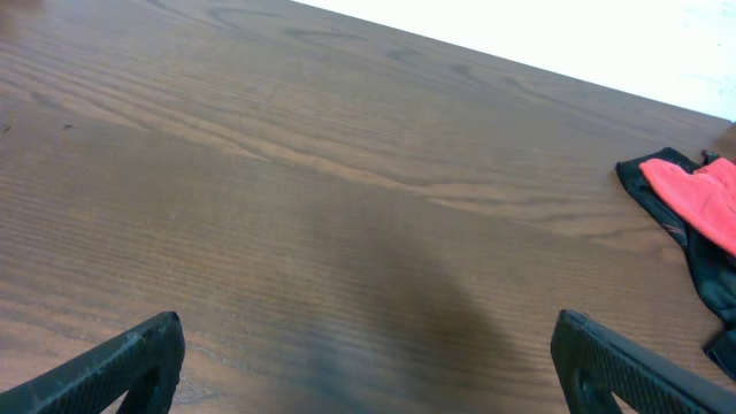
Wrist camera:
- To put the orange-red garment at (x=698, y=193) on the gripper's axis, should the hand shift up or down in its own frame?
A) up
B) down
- B
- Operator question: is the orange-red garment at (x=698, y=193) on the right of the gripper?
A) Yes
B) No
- A
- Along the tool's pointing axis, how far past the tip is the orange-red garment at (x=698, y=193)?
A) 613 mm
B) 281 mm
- B
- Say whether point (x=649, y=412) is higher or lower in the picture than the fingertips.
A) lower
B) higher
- A
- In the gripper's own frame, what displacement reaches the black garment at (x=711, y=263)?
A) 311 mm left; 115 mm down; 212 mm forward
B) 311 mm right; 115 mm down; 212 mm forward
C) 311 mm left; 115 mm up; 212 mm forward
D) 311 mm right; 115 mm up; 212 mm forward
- B
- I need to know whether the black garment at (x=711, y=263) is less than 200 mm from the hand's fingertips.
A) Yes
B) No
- B
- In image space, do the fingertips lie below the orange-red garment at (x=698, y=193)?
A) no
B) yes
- B
